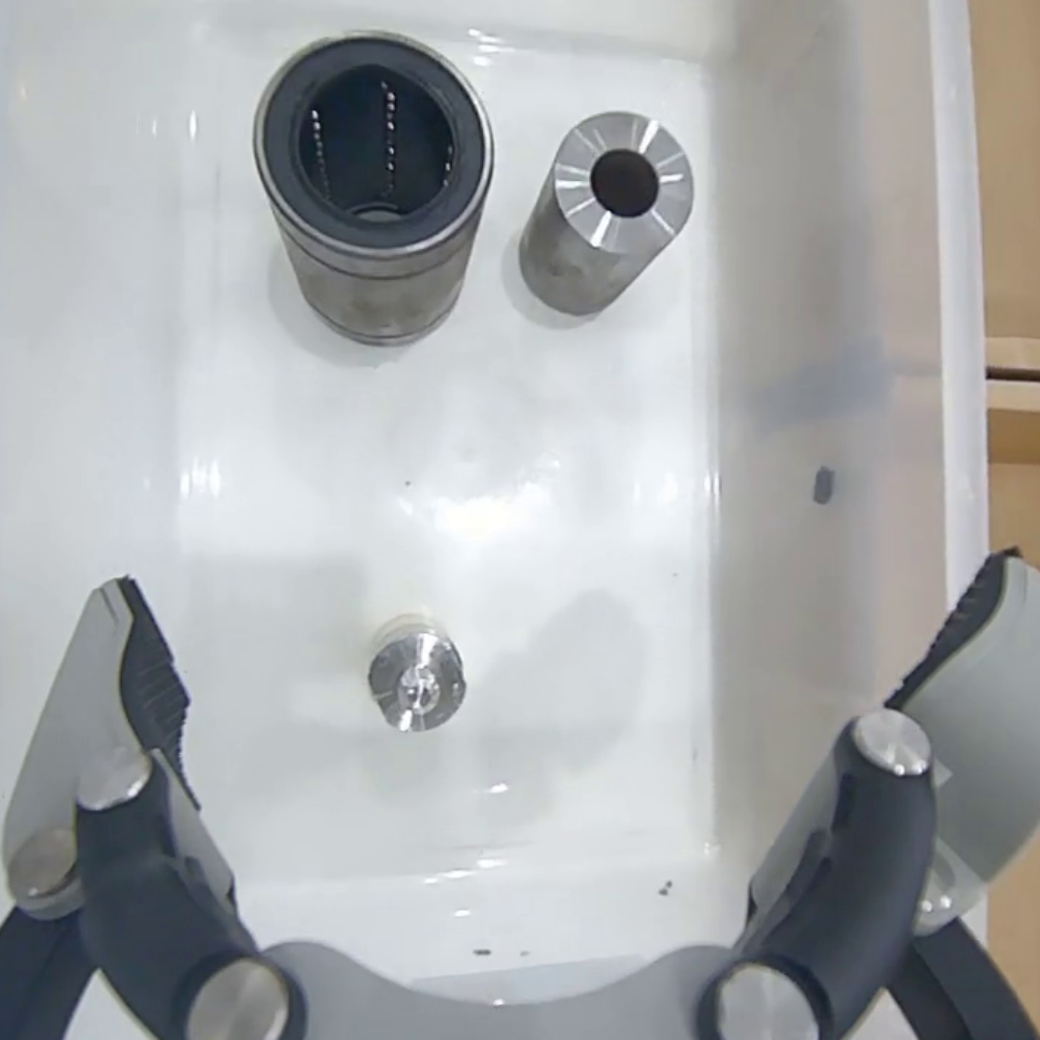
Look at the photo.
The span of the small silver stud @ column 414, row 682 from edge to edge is 2.3 centimetres.
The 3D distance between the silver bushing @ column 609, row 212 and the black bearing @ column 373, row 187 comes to 6.4 centimetres.
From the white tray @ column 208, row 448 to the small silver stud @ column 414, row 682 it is 9.9 centimetres.
